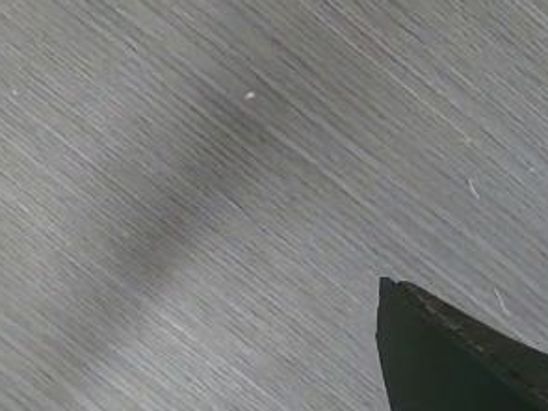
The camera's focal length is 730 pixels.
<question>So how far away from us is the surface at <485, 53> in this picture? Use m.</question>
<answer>0.295 m</answer>
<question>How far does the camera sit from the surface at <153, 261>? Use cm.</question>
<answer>28.8 cm</answer>
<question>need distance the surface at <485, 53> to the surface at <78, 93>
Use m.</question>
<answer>0.160 m</answer>
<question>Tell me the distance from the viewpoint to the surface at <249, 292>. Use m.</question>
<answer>0.293 m</answer>
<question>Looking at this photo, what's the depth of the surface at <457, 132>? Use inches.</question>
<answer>11.7 in</answer>
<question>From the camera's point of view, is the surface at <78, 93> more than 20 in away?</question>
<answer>no</answer>
